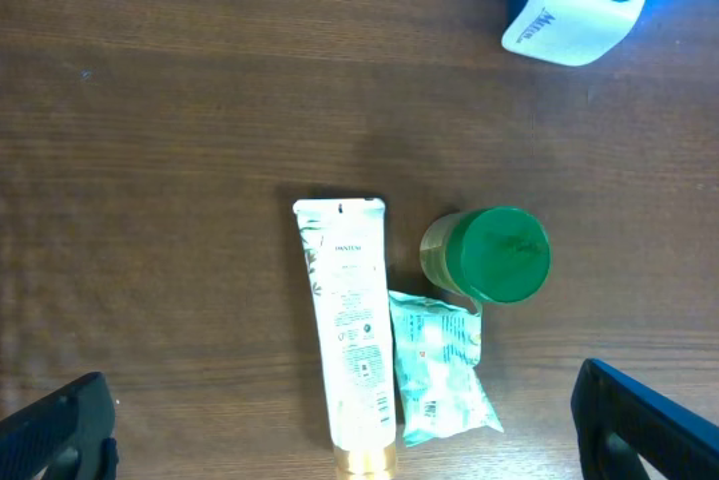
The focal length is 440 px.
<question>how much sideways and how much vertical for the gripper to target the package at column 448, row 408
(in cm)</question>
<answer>right: 9.1, down: 19.5</answer>
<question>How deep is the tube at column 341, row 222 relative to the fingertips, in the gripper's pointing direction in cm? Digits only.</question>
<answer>24.2</answer>
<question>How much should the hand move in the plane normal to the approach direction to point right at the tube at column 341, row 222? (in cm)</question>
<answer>right: 0.7, down: 6.5</answer>
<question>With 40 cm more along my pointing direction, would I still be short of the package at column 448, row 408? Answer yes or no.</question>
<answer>no</answer>
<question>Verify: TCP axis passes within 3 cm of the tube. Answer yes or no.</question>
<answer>no</answer>
